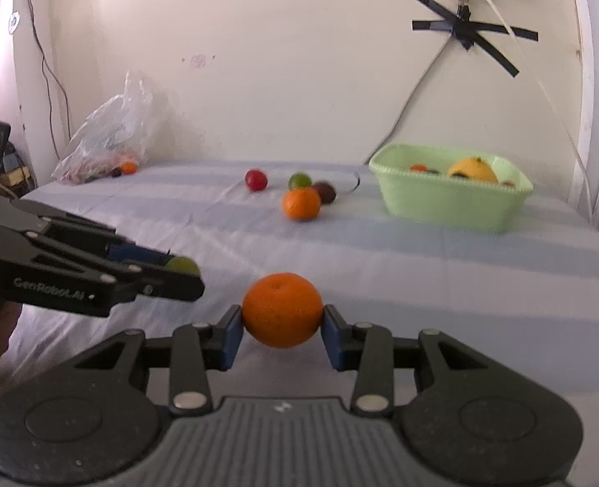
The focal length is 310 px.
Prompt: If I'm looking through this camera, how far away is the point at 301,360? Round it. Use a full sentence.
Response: The point at 301,360 has a depth from the camera of 16 cm.

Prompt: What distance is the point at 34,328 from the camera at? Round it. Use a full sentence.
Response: The range from the camera to the point at 34,328 is 17 cm.

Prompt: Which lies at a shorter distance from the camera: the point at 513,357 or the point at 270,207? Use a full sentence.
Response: The nearer to the camera, of the point at 513,357 and the point at 270,207, is the point at 513,357.

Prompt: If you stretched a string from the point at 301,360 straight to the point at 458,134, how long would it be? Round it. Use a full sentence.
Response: The distance separating the point at 301,360 and the point at 458,134 is roughly 47 cm.

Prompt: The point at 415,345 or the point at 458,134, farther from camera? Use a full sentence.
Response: Comparing the point at 415,345 with the point at 458,134, the object at greater depth is the point at 458,134.

